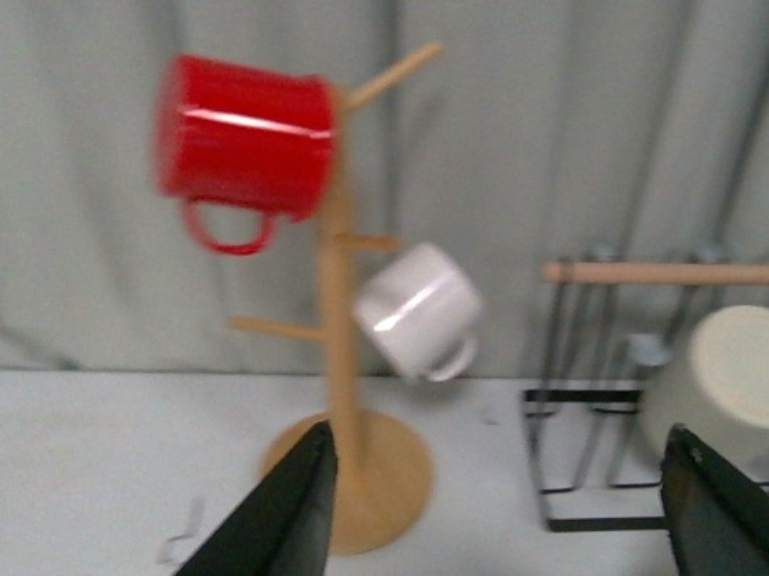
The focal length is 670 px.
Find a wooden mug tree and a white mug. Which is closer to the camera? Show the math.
Wooden mug tree: at (384, 460), depth ≈ 48.6 cm
White mug: at (417, 307), depth ≈ 40.0 cm
Comparison: 40.0 < 48.6
Closer: white mug
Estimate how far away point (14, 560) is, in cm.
42.9
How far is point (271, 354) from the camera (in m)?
0.542
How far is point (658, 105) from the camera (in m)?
0.420
